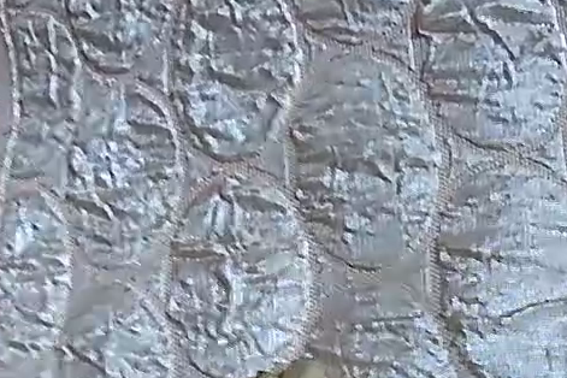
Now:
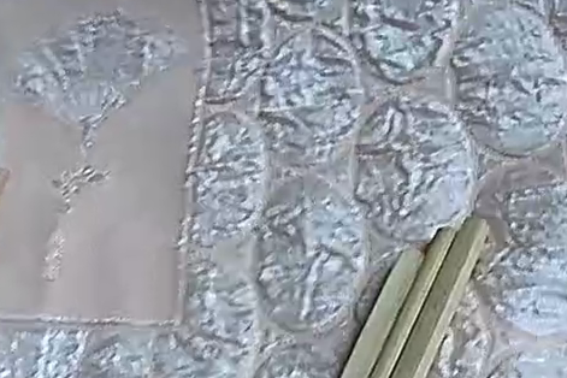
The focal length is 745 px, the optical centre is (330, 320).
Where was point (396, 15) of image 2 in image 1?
[226, 68]
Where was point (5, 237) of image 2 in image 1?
out of view
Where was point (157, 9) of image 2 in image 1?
out of view
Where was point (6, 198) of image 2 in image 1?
out of view
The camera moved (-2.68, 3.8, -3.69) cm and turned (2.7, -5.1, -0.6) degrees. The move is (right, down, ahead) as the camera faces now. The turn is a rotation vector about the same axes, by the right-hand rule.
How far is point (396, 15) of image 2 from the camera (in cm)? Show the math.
Match in image 1: (226, 68)
Lens distortion: too large to triangulate
Depth by eye: about 19.7 cm
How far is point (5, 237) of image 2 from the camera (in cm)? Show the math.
Match in image 1: out of view, so can't triangulate
Depth by eye: about 23.9 cm
